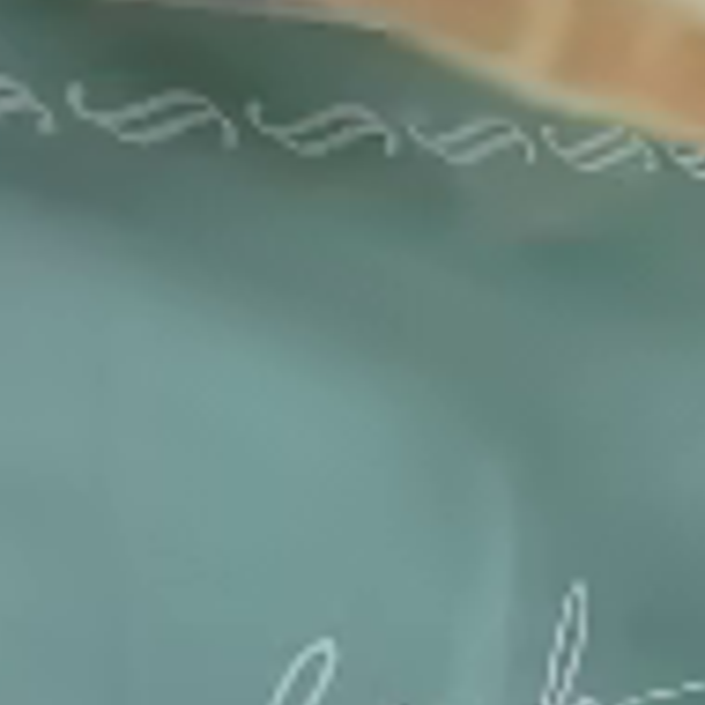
> dist the surface at 693,567 to the surface at 560,597? Give it in millimeters.
40
> The surface at 701,627 to the surface at 397,641, how far? Give it in millimeters.
85
> Please tell me the depth of the surface at 263,567 as seen from the camera. Give it in millimeters.
310
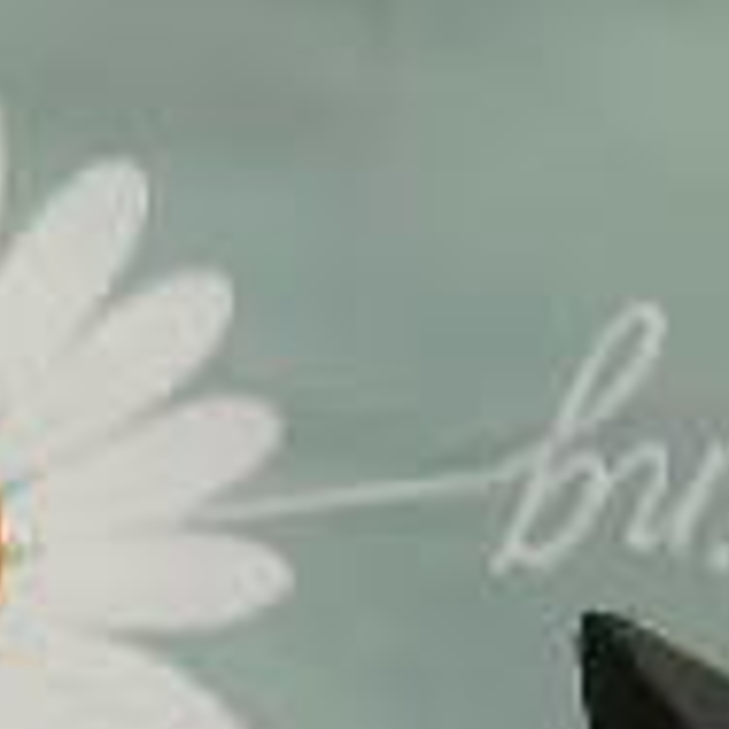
> dist the surface at 65,135 to the surface at 383,383? Give it in millimeters.
58
> The surface at 221,120 to the surface at 182,709, how far? Give it in millimeters.
82
> Please tell me the depth of the surface at 135,228 as seen from the camera. Give it in millimeters.
251
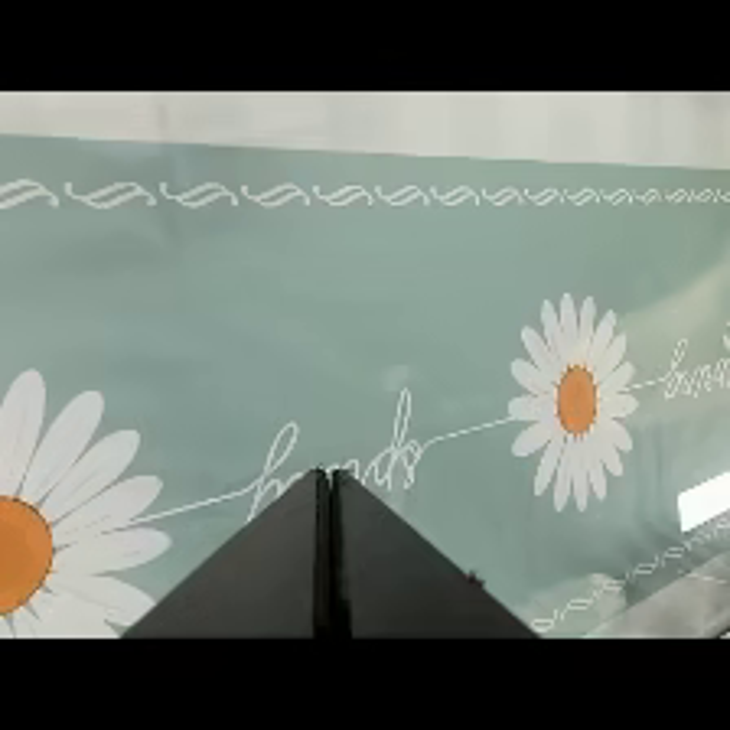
> dist the surface at 255,399 to the surface at 197,483? Give it in millimeters.
41
> The surface at 141,536 to the surface at 89,131, how far? Give it in millimeters.
141
> Please tell me the depth of the surface at 689,118 as seen from the camera. Give it in millimeters.
525
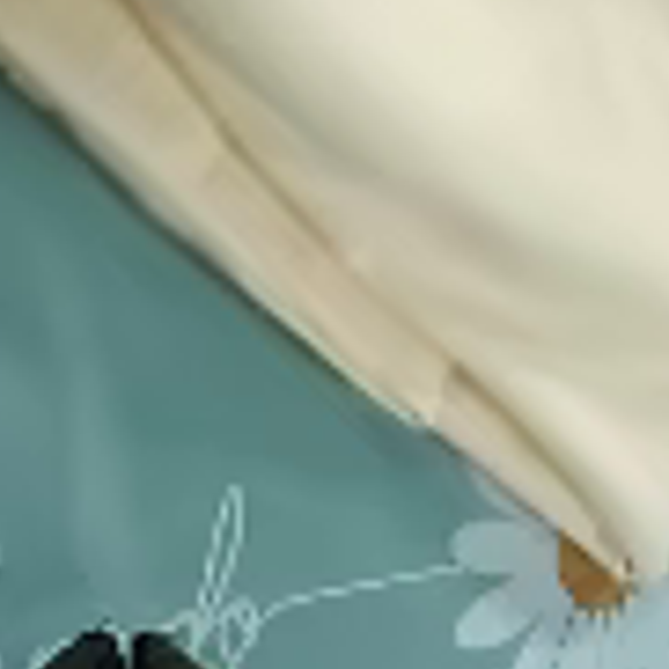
> dist the surface at 430,385 to the surface at 562,437? Give it in millimeters.
35
> The surface at 283,621 to the surface at 363,452, how far? Give it in millimeters.
44
> Please tell me the depth of the surface at 283,621 as seen from the camera. Give it in millimeters.
375
